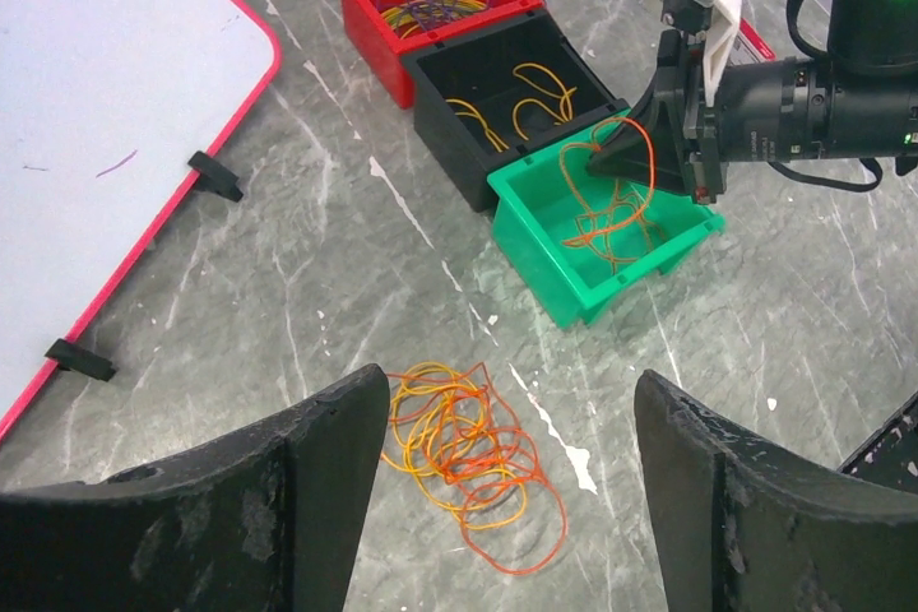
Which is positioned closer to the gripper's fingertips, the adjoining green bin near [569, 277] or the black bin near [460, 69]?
The adjoining green bin
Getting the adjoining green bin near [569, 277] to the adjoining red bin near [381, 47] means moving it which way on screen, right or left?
Left
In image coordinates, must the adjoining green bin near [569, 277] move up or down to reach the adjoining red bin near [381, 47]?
Up
